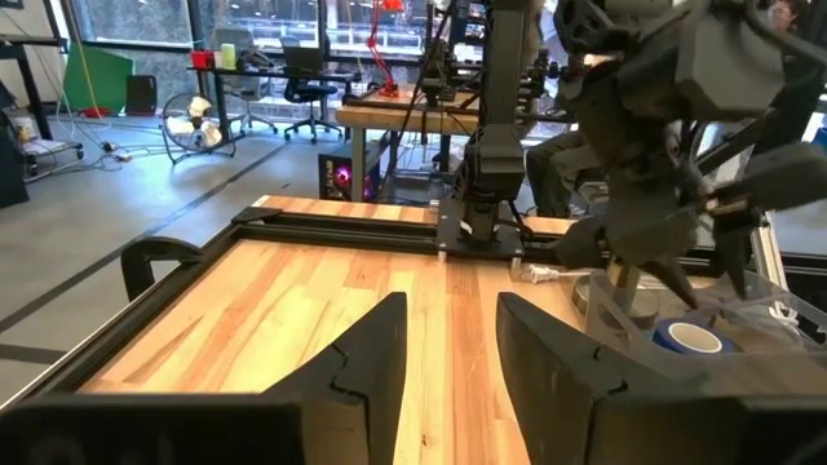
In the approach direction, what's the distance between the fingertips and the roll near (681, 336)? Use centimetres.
About 23.1 centimetres.
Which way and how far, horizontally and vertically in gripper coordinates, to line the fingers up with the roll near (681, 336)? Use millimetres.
The gripper should go 232 millimetres right and 161 millimetres down.
